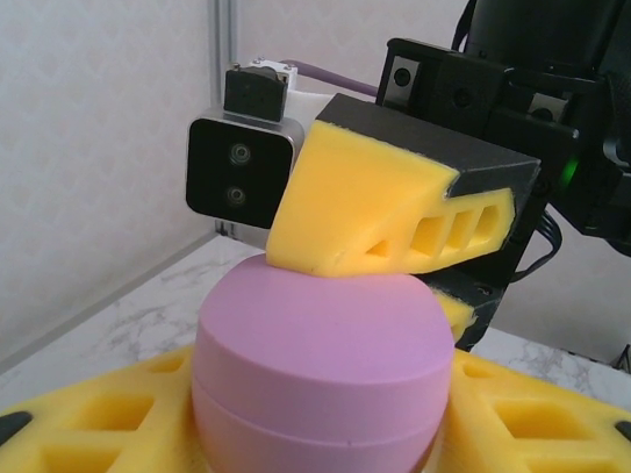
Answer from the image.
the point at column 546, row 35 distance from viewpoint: 16 centimetres.
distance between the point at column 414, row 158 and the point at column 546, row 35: 11 centimetres.
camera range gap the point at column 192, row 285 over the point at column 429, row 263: 63 centimetres.
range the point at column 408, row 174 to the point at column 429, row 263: 2 centimetres.
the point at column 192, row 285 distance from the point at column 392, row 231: 68 centimetres.
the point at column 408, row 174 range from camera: 8 centimetres.
